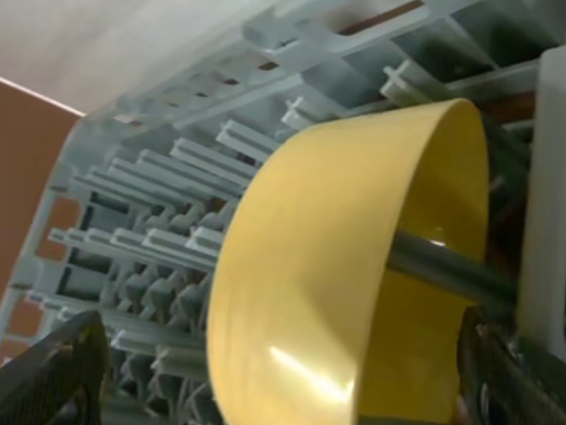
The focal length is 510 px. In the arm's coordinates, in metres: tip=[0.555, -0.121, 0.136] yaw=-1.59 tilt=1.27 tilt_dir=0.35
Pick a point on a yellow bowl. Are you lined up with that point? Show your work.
Yellow bowl: at (318, 296)
Where the gripper would land if lowered straight down: (344, 353)
Gap right in the picture ≈ -0.005 m
Gap up in the picture ≈ 0.013 m
Picture right, in the arm's axes = (cos(yaw), sin(yaw)) = (cos(-1.59), sin(-1.59)) = (-0.019, -1.000)
Picture up, in the arm's axes = (-sin(yaw), cos(yaw)) = (1.000, -0.019)
Move = gap right * picture right + gap up * picture up = -0.005 * (-0.019, -1.000) + 0.013 * (1.000, -0.019) = (0.013, 0.005) m
Target = tip + move = (0.555, -0.121) + (0.013, 0.005) = (0.568, -0.116) m
Length of the move = sqrt(0.013^2 + 0.005^2) = 0.014 m
Lined up (within 0.02 m)? 0.014 < 0.02, so yes
